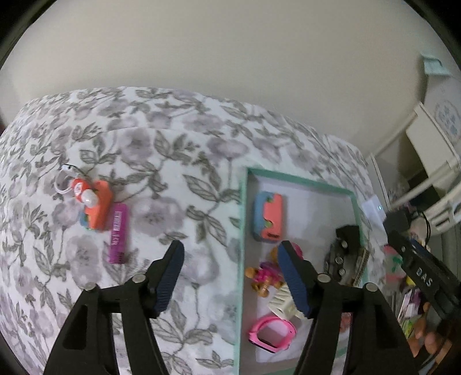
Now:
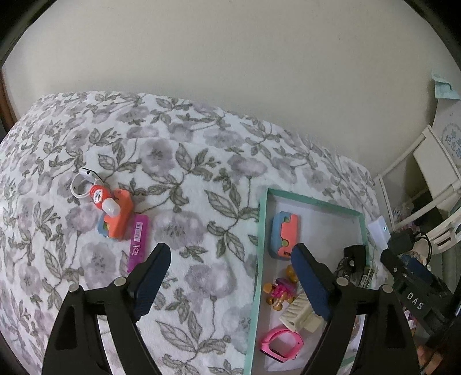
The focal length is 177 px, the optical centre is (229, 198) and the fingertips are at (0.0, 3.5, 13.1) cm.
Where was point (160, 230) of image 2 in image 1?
[139, 217]
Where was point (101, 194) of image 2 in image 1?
[81, 187]
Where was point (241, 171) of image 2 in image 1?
[220, 153]
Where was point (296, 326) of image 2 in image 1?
[285, 314]
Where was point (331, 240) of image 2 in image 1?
[321, 220]
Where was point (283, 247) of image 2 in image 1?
[267, 228]
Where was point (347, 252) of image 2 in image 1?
[339, 233]
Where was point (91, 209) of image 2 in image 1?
[74, 203]
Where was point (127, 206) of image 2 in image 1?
[106, 196]
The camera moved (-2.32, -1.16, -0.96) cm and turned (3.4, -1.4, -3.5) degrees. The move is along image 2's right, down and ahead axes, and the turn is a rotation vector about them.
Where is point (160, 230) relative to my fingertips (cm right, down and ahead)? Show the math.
In image 1: (139, 217)
Lens distortion: too large to triangulate
Estimated depth: about 22.7 cm
Right of the camera: about -9.4 cm
Down from the camera: about 4.4 cm
Offset = (right, down, depth) - fingertips = (-9.4, 4.4, 22.7) - (0.0, 3.5, 13.1) = (-9.4, 0.9, 9.6) cm
Would the fingertips close on that exact spot? no
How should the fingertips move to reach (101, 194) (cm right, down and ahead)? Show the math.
In image 1: (81, 187)
Lens distortion: too large to triangulate
Estimated depth: about 18.7 cm
Right of the camera: about -16.7 cm
Down from the camera: about -0.5 cm
Offset = (right, down, depth) - fingertips = (-16.7, -0.5, 18.7) - (0.0, 3.5, 13.1) = (-16.7, -4.0, 5.6) cm
Would the fingertips close on that exact spot? no
